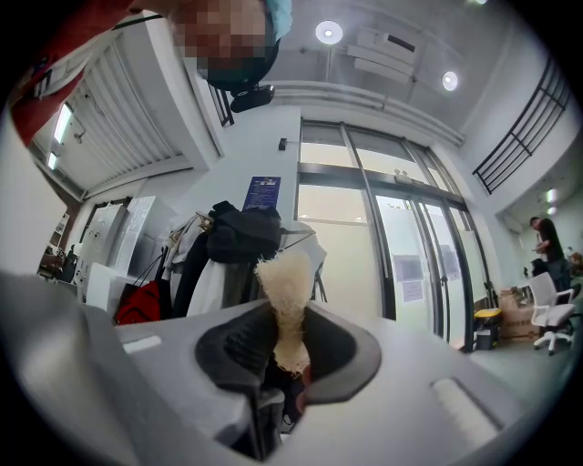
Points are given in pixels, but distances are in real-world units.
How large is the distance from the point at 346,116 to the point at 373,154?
127.5 cm

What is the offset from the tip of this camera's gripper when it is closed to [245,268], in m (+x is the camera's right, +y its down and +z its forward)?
(-0.232, 0.126, 0.549)

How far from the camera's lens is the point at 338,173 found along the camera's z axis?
176.5 centimetres

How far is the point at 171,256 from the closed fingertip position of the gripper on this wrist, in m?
0.901

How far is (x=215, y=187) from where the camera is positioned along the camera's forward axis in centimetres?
132.1

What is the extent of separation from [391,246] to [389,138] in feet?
10.242

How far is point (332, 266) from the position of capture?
1324mm

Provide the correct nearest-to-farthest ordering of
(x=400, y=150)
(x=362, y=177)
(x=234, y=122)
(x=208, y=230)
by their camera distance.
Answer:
1. (x=208, y=230)
2. (x=362, y=177)
3. (x=234, y=122)
4. (x=400, y=150)

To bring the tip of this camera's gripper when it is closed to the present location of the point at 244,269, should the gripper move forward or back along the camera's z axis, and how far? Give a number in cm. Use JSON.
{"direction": "forward", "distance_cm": 54.9}

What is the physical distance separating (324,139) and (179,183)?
2613mm

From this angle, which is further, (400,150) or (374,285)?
(400,150)

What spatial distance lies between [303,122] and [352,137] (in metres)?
1.187

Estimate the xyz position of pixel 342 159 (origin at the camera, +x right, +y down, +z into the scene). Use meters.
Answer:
(0.849, -1.244, 2.094)

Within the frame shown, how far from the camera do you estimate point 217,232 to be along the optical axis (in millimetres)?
550

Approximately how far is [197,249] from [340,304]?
1.226 metres

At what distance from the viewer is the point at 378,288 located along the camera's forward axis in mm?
1212

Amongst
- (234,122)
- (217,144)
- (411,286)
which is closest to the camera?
(411,286)

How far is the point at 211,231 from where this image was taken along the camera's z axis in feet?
1.923

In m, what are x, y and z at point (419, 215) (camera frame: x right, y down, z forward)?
(1.820, -0.250, 1.547)

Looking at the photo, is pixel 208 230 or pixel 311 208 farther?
pixel 311 208

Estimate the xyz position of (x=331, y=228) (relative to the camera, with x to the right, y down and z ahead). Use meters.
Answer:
(0.434, -0.042, 1.526)

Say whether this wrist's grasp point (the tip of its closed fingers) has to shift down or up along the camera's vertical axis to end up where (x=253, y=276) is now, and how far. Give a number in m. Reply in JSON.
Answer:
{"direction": "down", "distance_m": 0.147}

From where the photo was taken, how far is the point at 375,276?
1.268 meters

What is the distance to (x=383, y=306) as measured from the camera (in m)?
1.113

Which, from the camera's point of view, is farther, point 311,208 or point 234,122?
point 234,122

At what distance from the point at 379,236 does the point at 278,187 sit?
1205 mm

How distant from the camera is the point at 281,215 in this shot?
3.795ft
